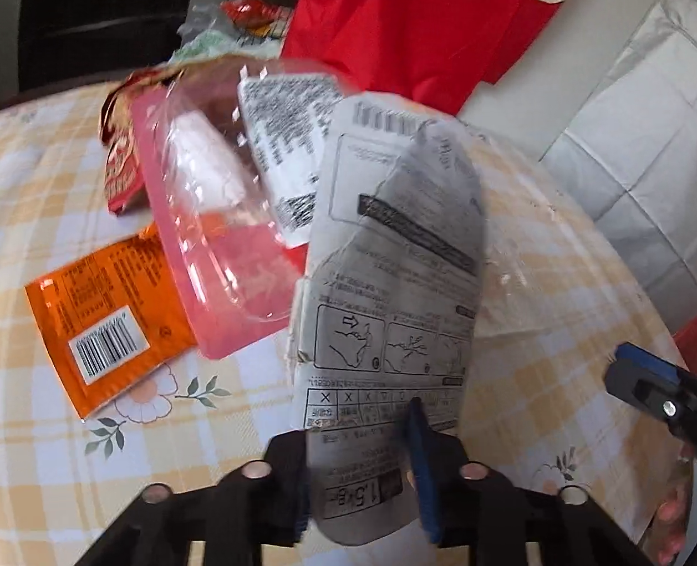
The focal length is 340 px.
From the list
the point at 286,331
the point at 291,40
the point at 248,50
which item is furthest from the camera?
the point at 248,50

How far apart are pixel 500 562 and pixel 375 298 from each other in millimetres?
82

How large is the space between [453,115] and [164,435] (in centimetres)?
56.2

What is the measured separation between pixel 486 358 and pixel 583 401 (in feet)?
0.348

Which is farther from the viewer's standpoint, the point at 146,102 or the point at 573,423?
the point at 573,423

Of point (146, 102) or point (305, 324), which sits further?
point (146, 102)

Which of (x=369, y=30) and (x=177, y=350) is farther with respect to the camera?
(x=369, y=30)

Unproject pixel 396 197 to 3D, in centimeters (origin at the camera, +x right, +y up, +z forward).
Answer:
(1.7, 3.1, 11.8)

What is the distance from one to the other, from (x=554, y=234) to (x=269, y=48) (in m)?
0.930

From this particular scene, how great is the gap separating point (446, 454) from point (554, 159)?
0.793 meters

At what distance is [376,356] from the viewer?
0.345 feet

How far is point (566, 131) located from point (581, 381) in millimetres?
637

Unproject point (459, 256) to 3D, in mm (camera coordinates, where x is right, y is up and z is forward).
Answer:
(48, 12, 143)

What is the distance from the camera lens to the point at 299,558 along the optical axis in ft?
0.330

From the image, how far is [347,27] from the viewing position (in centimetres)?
36.3

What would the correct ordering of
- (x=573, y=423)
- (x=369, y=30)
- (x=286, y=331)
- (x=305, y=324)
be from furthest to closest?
1. (x=369, y=30)
2. (x=573, y=423)
3. (x=286, y=331)
4. (x=305, y=324)

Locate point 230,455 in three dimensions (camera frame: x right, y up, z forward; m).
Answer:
(-0.049, -0.069, 0.120)

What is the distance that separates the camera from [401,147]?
12.3cm

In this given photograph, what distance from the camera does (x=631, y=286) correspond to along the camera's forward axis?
1.355ft

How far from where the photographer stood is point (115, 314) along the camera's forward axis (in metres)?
0.134

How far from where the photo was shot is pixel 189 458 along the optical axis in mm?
113

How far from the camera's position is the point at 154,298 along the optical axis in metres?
0.145

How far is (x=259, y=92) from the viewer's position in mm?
124
